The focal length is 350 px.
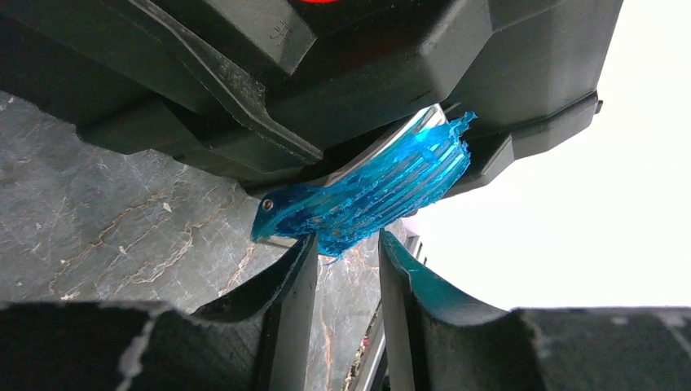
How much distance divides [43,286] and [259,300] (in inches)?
4.31

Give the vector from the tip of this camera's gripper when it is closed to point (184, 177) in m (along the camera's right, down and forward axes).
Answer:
(-0.092, -0.030, 0.050)

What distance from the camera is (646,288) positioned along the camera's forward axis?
20.49 inches

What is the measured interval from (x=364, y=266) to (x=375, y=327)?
0.222ft

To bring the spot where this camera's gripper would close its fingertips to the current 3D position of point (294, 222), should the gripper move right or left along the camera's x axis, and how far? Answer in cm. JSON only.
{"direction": "left", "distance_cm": 2.0}

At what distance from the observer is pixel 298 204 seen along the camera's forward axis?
12.9 centimetres

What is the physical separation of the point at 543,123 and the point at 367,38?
11.2cm

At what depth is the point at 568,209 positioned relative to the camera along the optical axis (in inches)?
20.47

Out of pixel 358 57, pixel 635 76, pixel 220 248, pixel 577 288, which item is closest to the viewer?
pixel 358 57

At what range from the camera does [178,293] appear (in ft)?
0.595

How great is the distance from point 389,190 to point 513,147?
0.086 m

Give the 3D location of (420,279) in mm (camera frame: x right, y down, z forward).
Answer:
(18, 22, 93)

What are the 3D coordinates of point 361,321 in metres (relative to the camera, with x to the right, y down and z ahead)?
(0.010, 0.128, 0.362)

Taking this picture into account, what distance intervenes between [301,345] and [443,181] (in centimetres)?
7.6

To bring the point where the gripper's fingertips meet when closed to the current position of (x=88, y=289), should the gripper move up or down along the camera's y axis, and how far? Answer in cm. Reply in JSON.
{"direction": "down", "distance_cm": 2.0}

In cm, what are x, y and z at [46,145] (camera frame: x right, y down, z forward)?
(-12.3, -2.1, 14.1)

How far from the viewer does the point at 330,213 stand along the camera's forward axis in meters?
0.132

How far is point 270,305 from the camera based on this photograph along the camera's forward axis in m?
0.075

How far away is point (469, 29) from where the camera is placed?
8.9 cm

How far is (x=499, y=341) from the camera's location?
0.037 m

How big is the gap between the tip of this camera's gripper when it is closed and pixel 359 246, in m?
0.247

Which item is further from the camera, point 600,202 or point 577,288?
point 577,288

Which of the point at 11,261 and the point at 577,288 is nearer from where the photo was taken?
the point at 11,261

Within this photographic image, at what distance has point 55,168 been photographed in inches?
5.61

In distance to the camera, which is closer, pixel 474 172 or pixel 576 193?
pixel 474 172

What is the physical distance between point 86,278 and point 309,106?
12.4 cm

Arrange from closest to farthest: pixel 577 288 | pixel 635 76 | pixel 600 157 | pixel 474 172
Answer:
pixel 474 172
pixel 635 76
pixel 600 157
pixel 577 288
